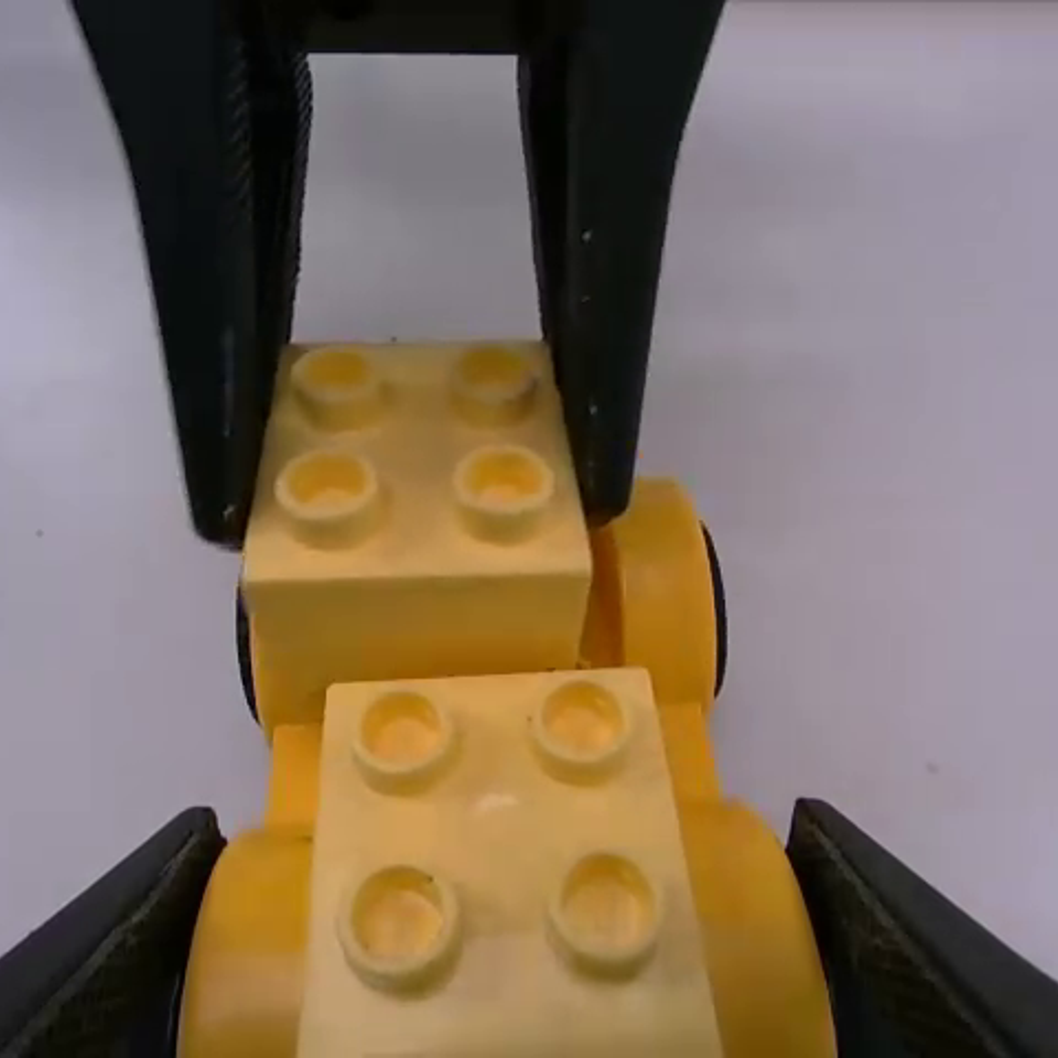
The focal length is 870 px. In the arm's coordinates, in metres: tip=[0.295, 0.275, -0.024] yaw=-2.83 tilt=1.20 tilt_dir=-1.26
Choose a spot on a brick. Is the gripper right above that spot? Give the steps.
Brick: pixel (419, 499)
Going straight down, the gripper lands at: (511, 856)
Offset right in the image ≈ -0.009 m
Offset up in the image ≈ 0.021 m
Image right, in the arm's axes = (cos(yaw), sin(yaw)) = (cos(-2.83), sin(-2.83)) = (-0.952, -0.307)
Image up, in the arm's axes = (-sin(yaw), cos(yaw)) = (0.307, -0.952)
Move = offset right * image right + offset up * image up = -0.009 * (-0.952, -0.307) + 0.021 * (0.307, -0.952) = (0.015, -0.017) m
New position = tip + move = (0.295, 0.275) + (0.015, -0.017) = (0.310, 0.258) m
Length of the move = sqrt(0.015^2 + (-0.017)^2) = 0.023 m
Lined up (within 0.02 m)? 0.023 >= 0.02, so no
